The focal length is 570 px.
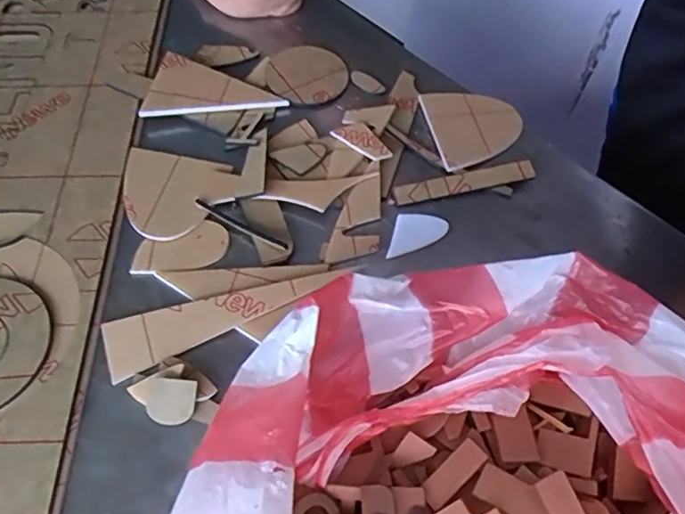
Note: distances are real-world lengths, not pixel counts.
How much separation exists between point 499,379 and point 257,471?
0.129m

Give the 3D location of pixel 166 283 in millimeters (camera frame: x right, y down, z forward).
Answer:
(-122, 18, 389)

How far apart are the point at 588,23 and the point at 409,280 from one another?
45.48 inches

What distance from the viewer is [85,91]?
18.76 inches

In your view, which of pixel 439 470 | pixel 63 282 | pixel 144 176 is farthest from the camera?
pixel 144 176

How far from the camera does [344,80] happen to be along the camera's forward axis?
0.496 metres

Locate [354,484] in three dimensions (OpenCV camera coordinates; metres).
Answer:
(0.006, 0.123, 0.308)

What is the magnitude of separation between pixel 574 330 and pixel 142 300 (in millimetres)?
270

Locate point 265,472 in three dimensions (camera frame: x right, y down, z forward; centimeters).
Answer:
(-3.1, 8.7, 22.8)

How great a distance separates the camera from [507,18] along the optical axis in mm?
1270

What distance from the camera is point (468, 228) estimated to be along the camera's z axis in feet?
1.382

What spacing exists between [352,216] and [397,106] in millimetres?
118

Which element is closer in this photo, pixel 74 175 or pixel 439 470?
pixel 439 470

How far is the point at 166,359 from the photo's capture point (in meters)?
0.360

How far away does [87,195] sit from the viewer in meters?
0.420

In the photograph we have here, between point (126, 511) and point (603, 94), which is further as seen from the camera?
point (603, 94)

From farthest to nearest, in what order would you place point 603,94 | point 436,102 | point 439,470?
1. point 603,94
2. point 436,102
3. point 439,470

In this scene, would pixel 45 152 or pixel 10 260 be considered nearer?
pixel 10 260

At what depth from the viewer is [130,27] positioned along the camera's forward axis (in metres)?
0.520

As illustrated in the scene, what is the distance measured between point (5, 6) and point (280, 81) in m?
0.283

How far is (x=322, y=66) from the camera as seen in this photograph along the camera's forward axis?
0.504 meters

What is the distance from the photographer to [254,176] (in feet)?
1.389
